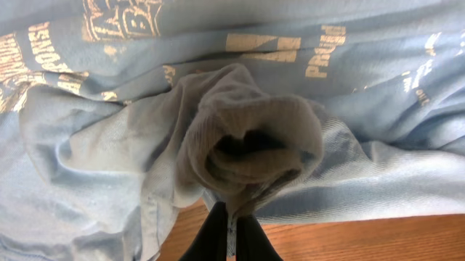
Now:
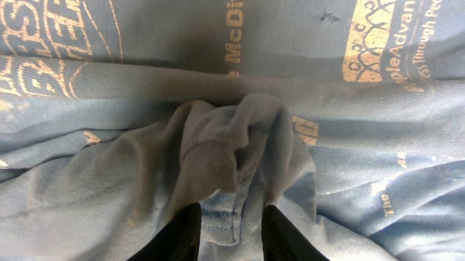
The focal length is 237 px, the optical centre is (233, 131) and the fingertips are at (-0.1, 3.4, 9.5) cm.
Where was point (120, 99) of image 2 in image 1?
[189, 34]
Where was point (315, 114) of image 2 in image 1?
[340, 15]
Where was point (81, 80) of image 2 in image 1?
[161, 16]
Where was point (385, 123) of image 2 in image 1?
[406, 12]
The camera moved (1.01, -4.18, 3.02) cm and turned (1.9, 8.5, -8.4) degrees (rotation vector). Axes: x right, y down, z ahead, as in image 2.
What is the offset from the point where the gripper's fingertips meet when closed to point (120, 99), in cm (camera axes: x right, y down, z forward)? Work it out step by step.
In image 1: (189, 34)
Lens distortion: small
Without the rotation = (189, 34) rotated by (-1.9, -8.5, 8.4) degrees = (167, 32)
Shift in y = 32 - 99 = -67 px
Pixels from centre = 32 - 131 = -99 px
Depth = (focal length · move down - pixels from centre · move ahead) / shift = (237 · (-4.18) - (-99) · 3.02) / (-67) = (-990.66 - (-298.98)) / (-67) = -691.68 / (-67) = 10.3 cm
Right of the camera = (x - centre x) · depth / focal length = (120 - 233) · 10.3 / 237 = -4.9 cm
Down from the camera = (y - centre y) · depth / focal length = (99 - 131) · 10.3 / 237 = -1.4 cm
Offset = (right, down, depth) - fingertips = (-4.9, -1.4, 10.3) - (-0.1, 3.4, 9.5) = (-4.8, -4.8, 0.8) cm
Between the fingers? no
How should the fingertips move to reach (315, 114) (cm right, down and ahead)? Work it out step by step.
In image 1: (340, 15)
Lens distortion: small
Without the rotation = (340, 15) rotated by (-1.9, -8.5, 8.4) degrees = (313, 44)
Shift in y = 44 - 114 = -70 px
Pixels from centre = 44 - 131 = -87 px
Depth = (focal length · move down - pixels from centre · move ahead) / shift = (237 · (-4.18) - (-87) · 3.02) / (-70) = (-990.66 - (-262.74)) / (-70) = -727.92 / (-70) = 10.4 cm
Right of the camera = (x - centre x) · depth / focal length = (315 - 233) · 10.4 / 237 = 3.6 cm
Down from the camera = (y - centre y) · depth / focal length = (114 - 131) · 10.4 / 237 = -0.7 cm
Offset = (right, down, depth) - fingertips = (3.6, -0.7, 10.4) - (-0.1, 3.4, 9.5) = (3.7, -4.1, 0.9) cm
Between the fingers? no
